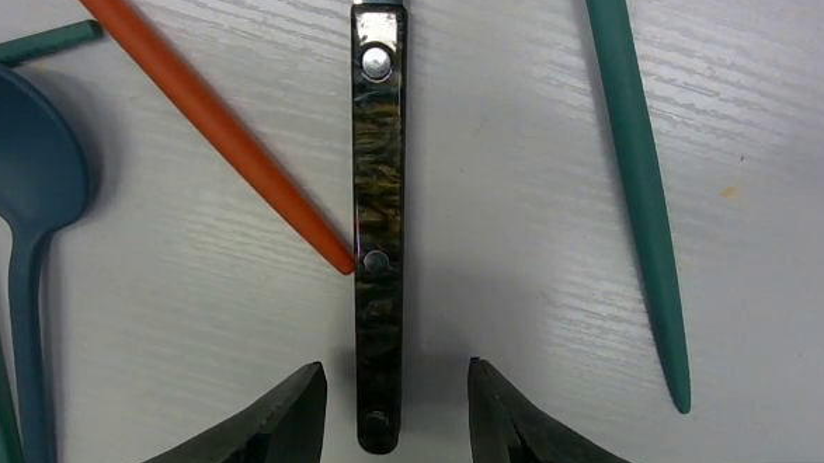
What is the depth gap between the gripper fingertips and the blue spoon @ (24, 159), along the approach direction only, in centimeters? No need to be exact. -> The approach-axis offset between the TCP and the blue spoon @ (24, 159) is 3 centimeters.
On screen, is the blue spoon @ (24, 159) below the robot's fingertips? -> No.
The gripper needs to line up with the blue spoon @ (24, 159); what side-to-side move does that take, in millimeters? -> I need to move sideways to line up with the blue spoon @ (24, 159), and the move is 91 millimeters to the left.
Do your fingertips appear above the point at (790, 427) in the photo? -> Yes.
